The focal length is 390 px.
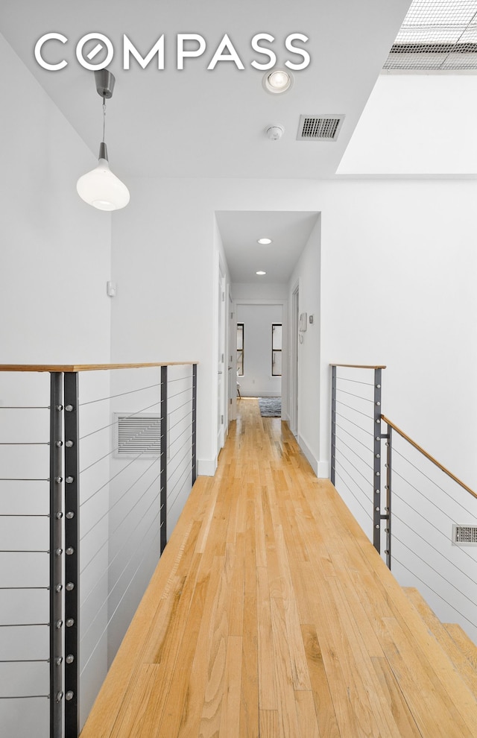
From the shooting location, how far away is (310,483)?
130 inches

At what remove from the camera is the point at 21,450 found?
7.16 feet

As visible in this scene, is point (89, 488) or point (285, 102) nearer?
point (285, 102)

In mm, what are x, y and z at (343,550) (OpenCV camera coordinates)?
(595, 1024, 2180)

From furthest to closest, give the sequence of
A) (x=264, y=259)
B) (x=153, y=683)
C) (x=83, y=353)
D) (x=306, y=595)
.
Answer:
(x=264, y=259) → (x=83, y=353) → (x=306, y=595) → (x=153, y=683)

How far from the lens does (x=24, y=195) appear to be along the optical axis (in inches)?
86.1

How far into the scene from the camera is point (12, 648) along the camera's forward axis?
2072mm

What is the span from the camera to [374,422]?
2.46 meters

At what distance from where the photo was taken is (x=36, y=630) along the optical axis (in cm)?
225

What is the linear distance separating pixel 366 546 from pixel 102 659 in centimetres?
249

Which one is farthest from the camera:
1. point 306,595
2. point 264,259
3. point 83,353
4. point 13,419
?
point 264,259

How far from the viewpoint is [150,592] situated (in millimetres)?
1784

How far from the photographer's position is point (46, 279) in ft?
8.02

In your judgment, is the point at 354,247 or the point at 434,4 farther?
the point at 354,247

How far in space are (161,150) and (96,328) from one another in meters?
1.50

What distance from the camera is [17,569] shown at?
2146 millimetres

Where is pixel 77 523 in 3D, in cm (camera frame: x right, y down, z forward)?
(-48, 46, 115)

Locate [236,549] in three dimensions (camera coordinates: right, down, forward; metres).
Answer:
(-0.01, 1.02, 2.19)

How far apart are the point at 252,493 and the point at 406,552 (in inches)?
64.5

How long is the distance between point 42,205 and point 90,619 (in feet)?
10.0

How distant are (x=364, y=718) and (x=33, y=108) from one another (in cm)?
319

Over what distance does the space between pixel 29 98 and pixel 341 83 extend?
1796 mm
